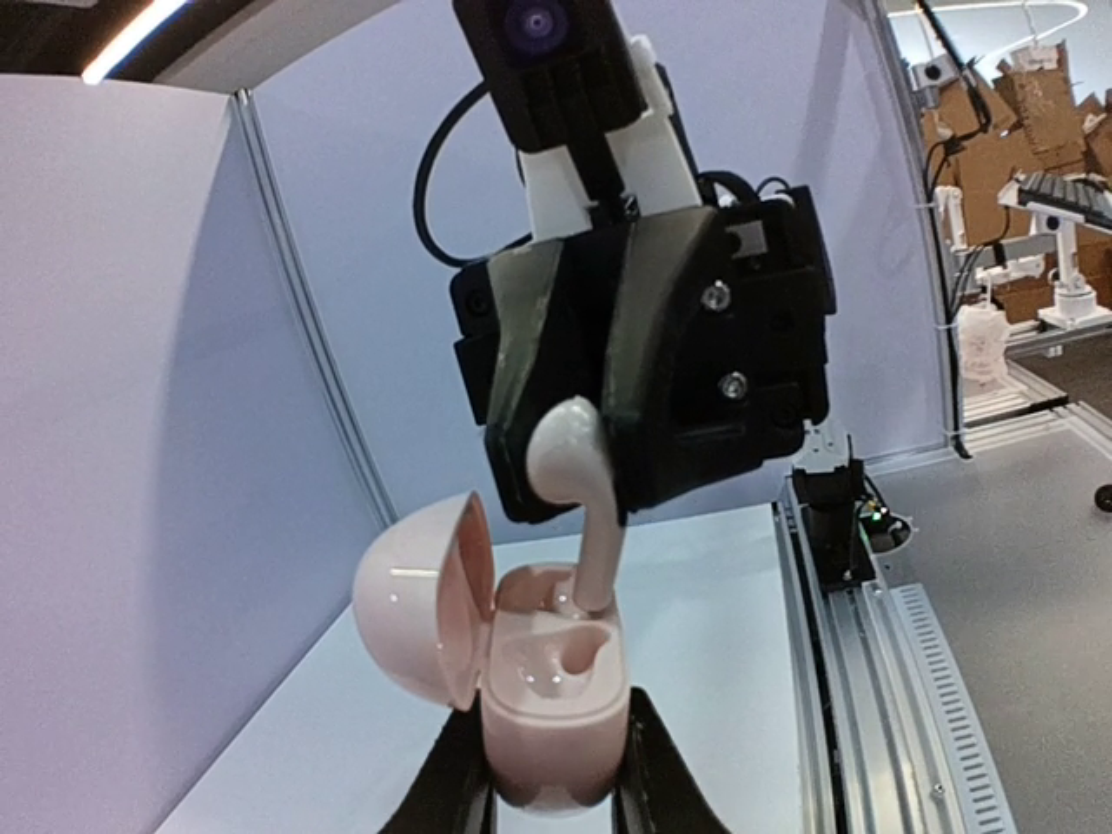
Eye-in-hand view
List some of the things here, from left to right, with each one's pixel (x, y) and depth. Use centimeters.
1. cardboard box: [956, 112], 63.8 cm
2. white plastic bag: [982, 330], 92.7 cm
3. cardboard box: [1022, 299], 105.3 cm

